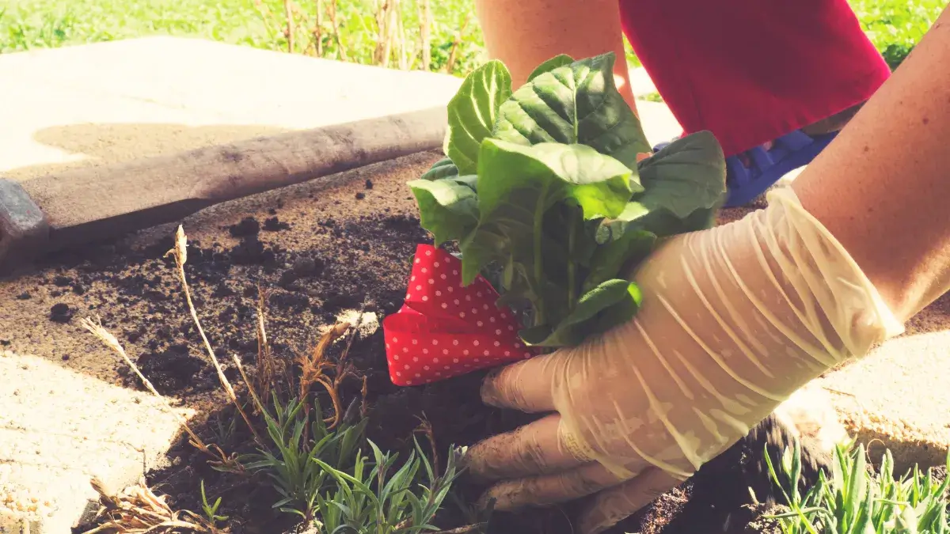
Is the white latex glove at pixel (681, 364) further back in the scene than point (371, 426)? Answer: no
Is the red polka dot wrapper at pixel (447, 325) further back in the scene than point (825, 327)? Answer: yes
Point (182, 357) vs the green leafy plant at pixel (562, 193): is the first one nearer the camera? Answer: no
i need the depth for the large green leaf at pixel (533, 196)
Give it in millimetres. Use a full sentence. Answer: The distance between the lens and the large green leaf at pixel (533, 196) is 517 millimetres.
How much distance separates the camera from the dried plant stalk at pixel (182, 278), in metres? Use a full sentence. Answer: The dried plant stalk at pixel (182, 278) has a depth from the camera of 0.56 metres.
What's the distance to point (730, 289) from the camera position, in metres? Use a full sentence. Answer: The distance from the camera to point (730, 289) is 0.52 metres.
